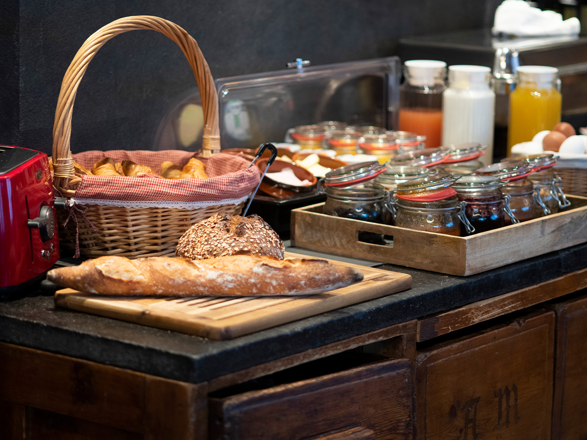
Quick check: the wicker basket at (119, 218) wider than 0.16 metres? (Y/N)
Answer:
Y.
I'm curious how long the baguette at (204, 276) is.
Answer:
Looks like 0.44 metres.
Give me the range from the camera to the clear acrylic display cover at (288, 104).
Answer:
Roughly 2.46 metres from the viewpoint.
